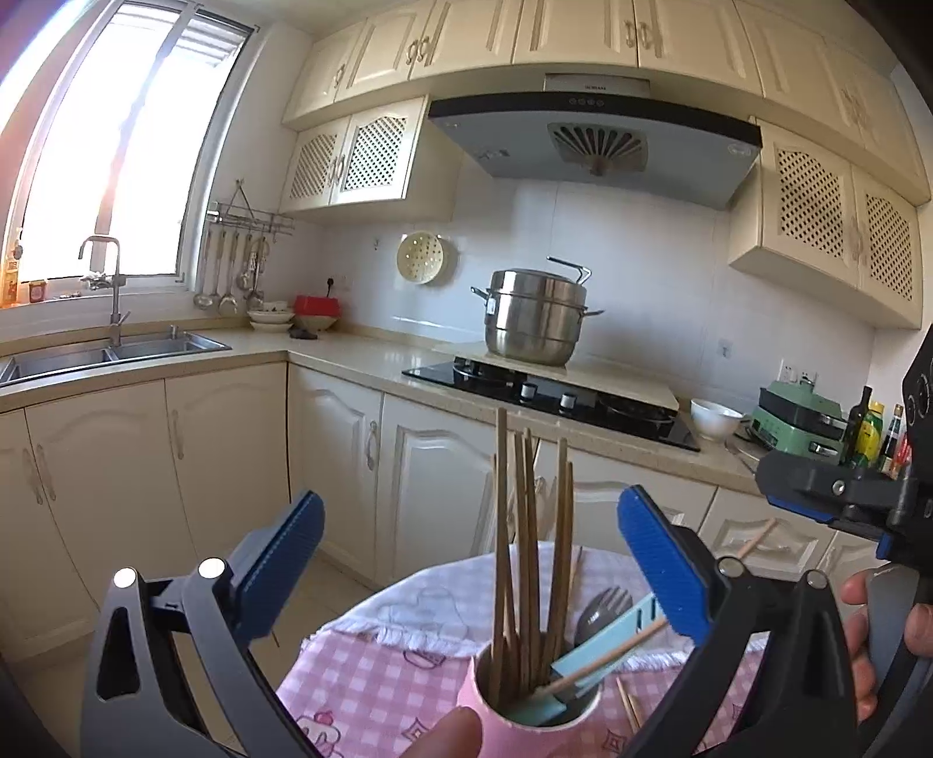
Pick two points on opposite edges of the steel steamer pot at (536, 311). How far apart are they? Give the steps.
True size ≈ 28.8 cm
Edge pixels: (485, 330), (584, 303)
Size in the image = √((584 − 485)² + (330 − 303)²) = 103 px
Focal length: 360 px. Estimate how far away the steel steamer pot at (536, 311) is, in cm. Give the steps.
Depth = focal length × true size ÷ size in the image = 360 × 28.8 ÷ 103 = 100.7 cm
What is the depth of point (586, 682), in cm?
15.4
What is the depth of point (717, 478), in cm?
58.5
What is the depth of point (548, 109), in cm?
67.0
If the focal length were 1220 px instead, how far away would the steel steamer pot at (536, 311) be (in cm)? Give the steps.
Depth = focal length × true size ÷ size in the image = 1220 × 28.8 ÷ 103 = 341.1 cm
